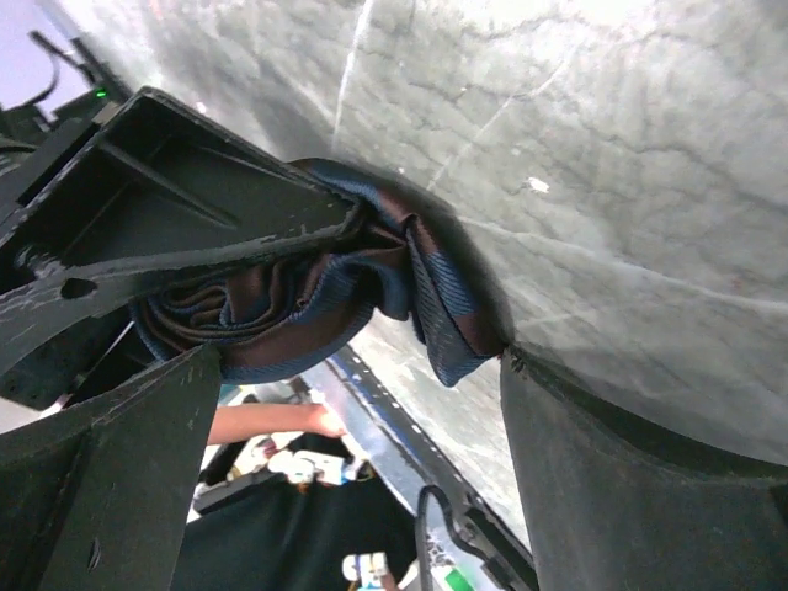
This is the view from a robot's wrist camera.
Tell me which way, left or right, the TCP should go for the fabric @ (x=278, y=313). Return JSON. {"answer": "left"}
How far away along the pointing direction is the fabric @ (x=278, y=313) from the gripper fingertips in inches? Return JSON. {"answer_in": 0.5}
